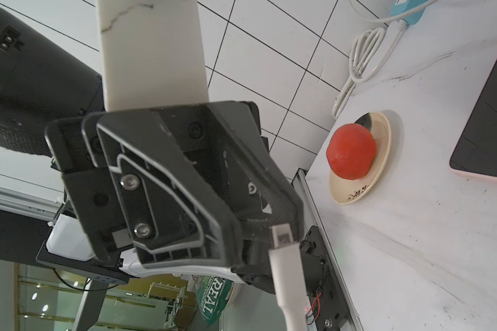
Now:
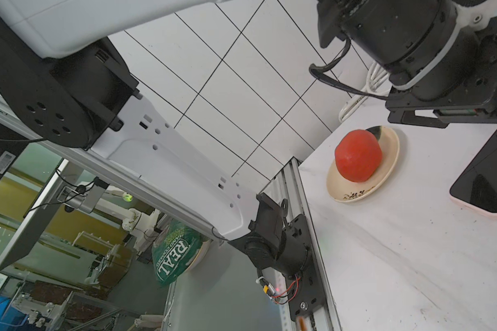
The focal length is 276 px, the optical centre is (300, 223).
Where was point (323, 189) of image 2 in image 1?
[329, 195]
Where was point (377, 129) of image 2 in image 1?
[366, 117]
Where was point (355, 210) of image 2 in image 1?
[361, 209]
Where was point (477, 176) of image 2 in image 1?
[476, 140]
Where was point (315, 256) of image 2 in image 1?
[332, 267]
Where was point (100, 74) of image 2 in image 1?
moved
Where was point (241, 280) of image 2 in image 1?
[273, 305]
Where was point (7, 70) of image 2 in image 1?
moved
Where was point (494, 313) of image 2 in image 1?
out of view
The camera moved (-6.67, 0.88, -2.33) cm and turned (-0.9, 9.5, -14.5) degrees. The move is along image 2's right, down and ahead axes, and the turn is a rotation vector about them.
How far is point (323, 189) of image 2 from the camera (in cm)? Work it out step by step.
Same point in image 1: (329, 195)
Lens distortion: small
Without the rotation = (329, 195) rotated by (0.9, -9.5, 14.5) degrees = (290, 193)
Shift in x = 290 - 323 = -33 px
Pixels from centre = 290 - 300 = -10 px
Depth = (focal length * move right - pixels from centre * move ahead) / shift = (276 * (-6.67) - (-10) * (-2.33)) / (-33) = (-1840.92 - 23.3) / (-33) = -1864.22 / (-33) = 56.5 cm
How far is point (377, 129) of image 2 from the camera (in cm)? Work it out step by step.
Same point in image 1: (366, 117)
Lens distortion: small, but non-square pixels can throw off triangulation
Depth: about 51.3 cm
